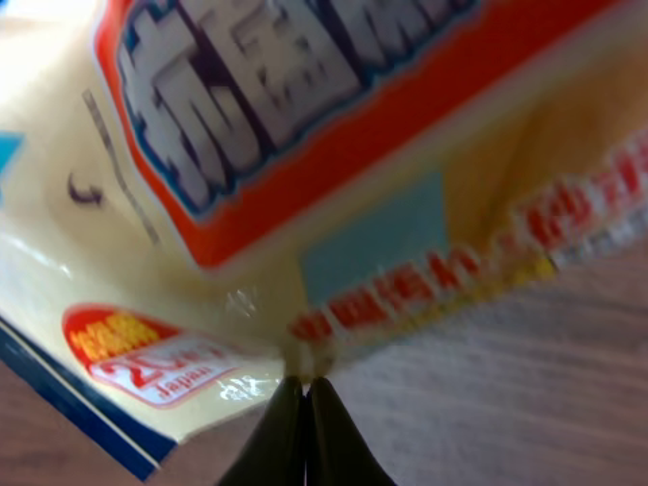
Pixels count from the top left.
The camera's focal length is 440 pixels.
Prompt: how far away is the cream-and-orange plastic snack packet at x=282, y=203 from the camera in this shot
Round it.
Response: about 0.10 m

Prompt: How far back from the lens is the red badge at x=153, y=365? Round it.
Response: about 0.12 m

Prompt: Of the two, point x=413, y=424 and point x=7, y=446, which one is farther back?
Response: point x=7, y=446

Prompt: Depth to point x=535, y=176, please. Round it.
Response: about 0.09 m

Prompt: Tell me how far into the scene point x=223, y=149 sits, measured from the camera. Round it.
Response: about 0.09 m

